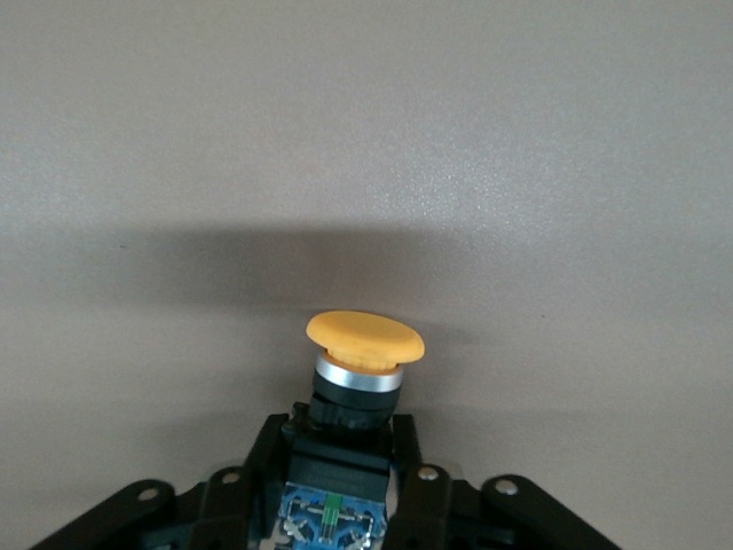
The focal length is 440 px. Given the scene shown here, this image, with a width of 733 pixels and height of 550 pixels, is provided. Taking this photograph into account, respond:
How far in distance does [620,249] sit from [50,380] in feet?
0.698

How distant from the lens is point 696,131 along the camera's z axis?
0.491 feet

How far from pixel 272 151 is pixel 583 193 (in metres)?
0.109

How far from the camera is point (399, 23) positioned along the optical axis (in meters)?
0.147

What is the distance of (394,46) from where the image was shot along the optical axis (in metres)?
0.148

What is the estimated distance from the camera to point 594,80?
148mm

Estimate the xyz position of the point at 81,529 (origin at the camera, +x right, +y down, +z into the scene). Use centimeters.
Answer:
(-6.3, 5.5, 9.6)

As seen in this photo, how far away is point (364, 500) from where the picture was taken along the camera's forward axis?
140 mm

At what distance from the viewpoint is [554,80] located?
0.149m

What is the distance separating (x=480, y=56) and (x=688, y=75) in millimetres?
70

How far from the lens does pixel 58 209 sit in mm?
157

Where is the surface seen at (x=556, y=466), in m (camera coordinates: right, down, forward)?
(0.070, 0.071, 0.164)

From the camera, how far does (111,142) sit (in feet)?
0.504

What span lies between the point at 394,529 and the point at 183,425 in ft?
0.351
